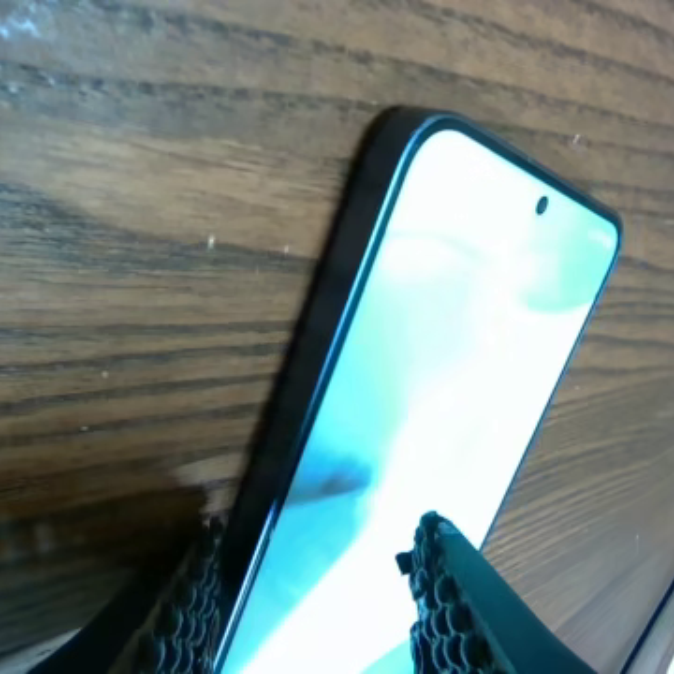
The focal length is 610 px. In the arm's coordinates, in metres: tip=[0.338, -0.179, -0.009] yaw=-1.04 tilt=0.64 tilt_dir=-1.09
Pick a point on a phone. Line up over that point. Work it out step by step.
Phone: pixel (468, 259)
Spot straight below the gripper: (274, 543)
Error right in the image ~ 0.039 m
Error up in the image ~ 0.039 m
Image right, in the arm's axes = (cos(yaw), sin(yaw)) = (cos(-1.04), sin(-1.04)) = (0.506, -0.862)
Image up, in the arm's axes = (-sin(yaw), cos(yaw)) = (0.862, 0.506)
Move = error right * image right + error up * image up = 0.039 * (0.506, -0.862) + 0.039 * (0.862, 0.506) = (0.053, -0.014) m
Target = tip + move = (0.338, -0.179) + (0.053, -0.014) = (0.391, -0.193) m
Length of the move = sqrt(0.053**2 + (-0.014)**2) = 0.055 m
Lined up to begin with (within 0.02 m)? 0.055 >= 0.02, so no
